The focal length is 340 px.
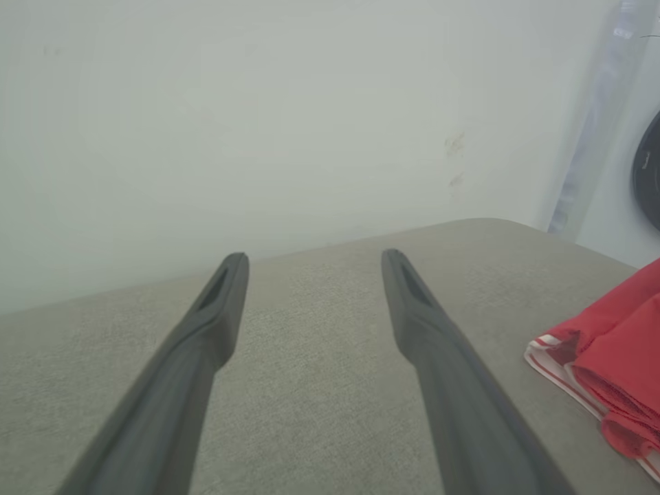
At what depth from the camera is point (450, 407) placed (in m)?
0.06

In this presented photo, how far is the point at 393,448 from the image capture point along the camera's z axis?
0.707 feet

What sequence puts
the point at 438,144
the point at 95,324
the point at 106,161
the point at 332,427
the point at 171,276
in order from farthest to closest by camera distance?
1. the point at 438,144
2. the point at 171,276
3. the point at 106,161
4. the point at 95,324
5. the point at 332,427

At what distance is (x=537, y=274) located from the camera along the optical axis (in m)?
0.43

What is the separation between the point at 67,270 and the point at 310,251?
1.161 ft

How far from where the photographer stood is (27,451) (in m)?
0.20

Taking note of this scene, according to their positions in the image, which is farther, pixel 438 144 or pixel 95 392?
pixel 438 144

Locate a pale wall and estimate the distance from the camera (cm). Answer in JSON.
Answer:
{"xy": [168, 137], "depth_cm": 47.8}

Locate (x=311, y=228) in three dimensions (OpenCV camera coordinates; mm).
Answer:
(-35, -38, 656)

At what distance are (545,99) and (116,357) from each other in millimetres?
1024

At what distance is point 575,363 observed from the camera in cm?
26.1

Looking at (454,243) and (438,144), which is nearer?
(454,243)

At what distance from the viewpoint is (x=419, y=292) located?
0.284 ft

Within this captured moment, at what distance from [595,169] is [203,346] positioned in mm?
1174

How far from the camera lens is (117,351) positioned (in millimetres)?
279

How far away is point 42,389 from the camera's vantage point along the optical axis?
0.794 ft

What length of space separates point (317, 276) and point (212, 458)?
0.752ft

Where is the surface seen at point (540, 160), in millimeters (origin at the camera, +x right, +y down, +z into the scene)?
(588, -243, 923)
